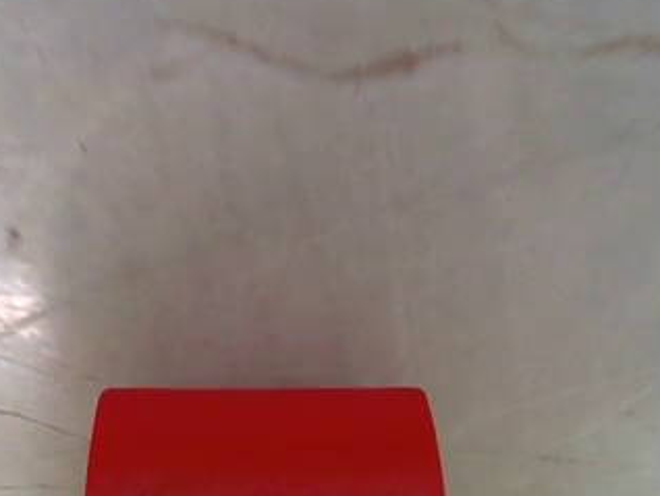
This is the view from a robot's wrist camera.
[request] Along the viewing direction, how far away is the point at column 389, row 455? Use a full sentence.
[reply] From the look of it, the point at column 389, row 455 is 75 millimeters from the camera.
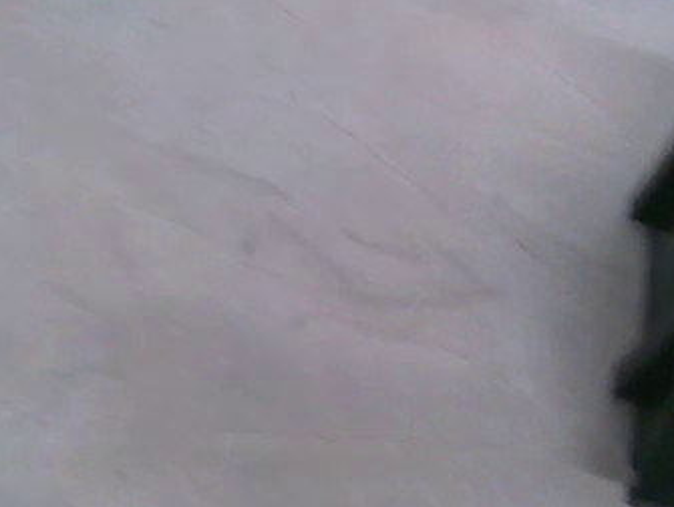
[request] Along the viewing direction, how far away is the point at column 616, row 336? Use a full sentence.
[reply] From the look of it, the point at column 616, row 336 is 321 millimeters from the camera.
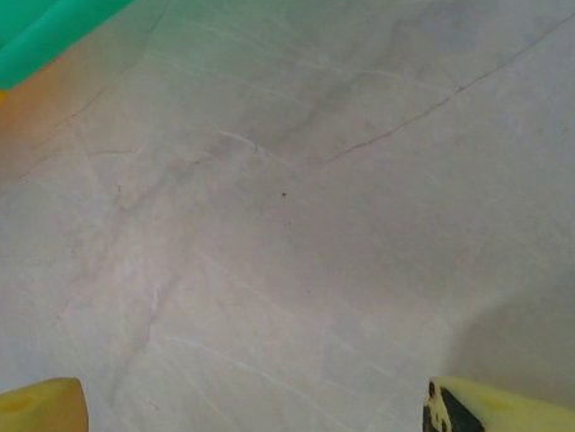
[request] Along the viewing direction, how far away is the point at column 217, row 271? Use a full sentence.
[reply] From the look of it, the point at column 217, row 271 is 135 millimeters from the camera.
